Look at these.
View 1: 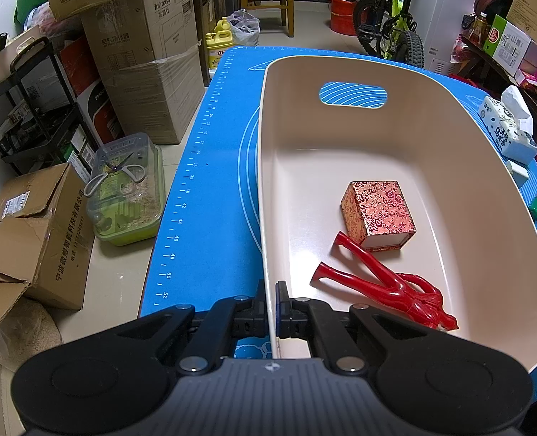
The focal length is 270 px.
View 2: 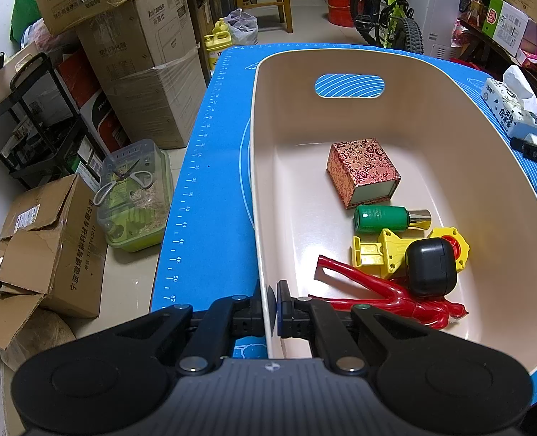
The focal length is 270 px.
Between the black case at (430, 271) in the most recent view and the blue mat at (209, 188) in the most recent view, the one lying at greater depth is the blue mat.
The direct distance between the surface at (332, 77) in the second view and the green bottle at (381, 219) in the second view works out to 12.1 inches.
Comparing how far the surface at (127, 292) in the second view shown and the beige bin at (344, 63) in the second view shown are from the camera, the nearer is the beige bin at (344, 63) in the second view shown.
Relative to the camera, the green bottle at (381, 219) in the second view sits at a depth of 8.8 inches.
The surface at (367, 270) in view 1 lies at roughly 9.2 inches from the camera.
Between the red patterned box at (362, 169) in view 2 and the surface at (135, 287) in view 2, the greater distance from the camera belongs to the surface at (135, 287) in view 2.
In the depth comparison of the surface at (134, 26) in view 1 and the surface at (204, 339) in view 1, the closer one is the surface at (204, 339) in view 1.
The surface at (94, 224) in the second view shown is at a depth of 28.7 inches.
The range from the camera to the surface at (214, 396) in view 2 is 1.9 inches.
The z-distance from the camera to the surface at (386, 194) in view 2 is 9.9 inches.
